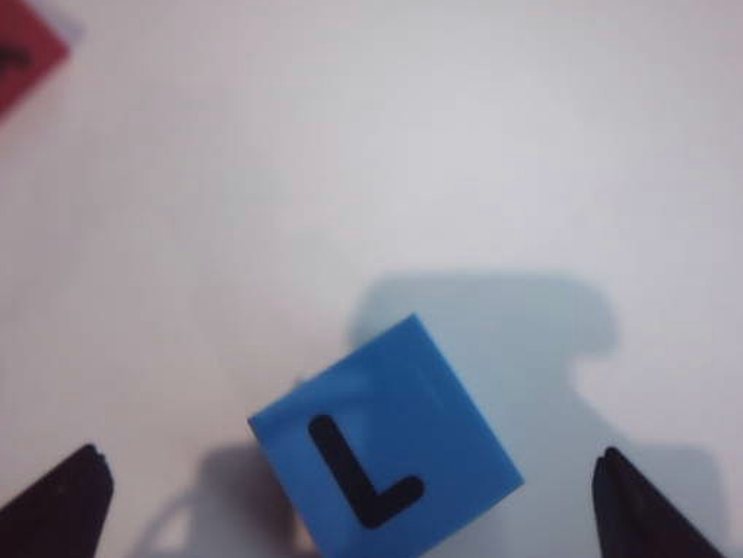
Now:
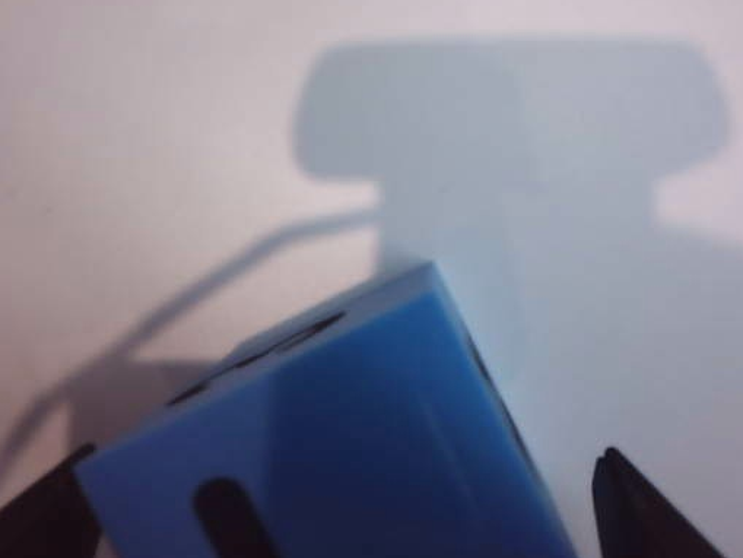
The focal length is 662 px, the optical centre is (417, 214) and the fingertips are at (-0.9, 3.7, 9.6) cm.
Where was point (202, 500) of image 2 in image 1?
[313, 430]
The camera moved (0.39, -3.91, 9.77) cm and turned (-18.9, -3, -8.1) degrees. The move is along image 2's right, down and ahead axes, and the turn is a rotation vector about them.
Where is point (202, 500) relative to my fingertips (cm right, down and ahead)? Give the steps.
In image 1: (313, 430)
Lens distortion: small
With the camera's turn undone = (313, 430) rotated by (18.9, 3, 8.1) degrees = (340, 191)
Parallax in y = 191 - 500 = -309 px
Pixels from centre = 191 - 214 = -23 px
Depth = (focal length · move down - pixels from centre · move ahead) / parallax = (662 · (-3.91) - (-23) · 9.77) / (-309) = (-2588.42 - (-224.71)) / (-309) = -2363.71 / (-309) = 7.6 cm
Right of the camera = (x - centre x) · depth / focal length = (202 - 417) · 7.6 / 662 = -2.5 cm
Down from the camera = (y - centre y) · depth / focal length = (500 - 214) · 7.6 / 662 = 3.3 cm
Offset = (right, down, depth) - fingertips = (-2.5, 3.3, 7.6) - (-0.9, 3.7, 9.6) = (-1.6, -0.4, -2.0) cm
Between the fingers? maybe
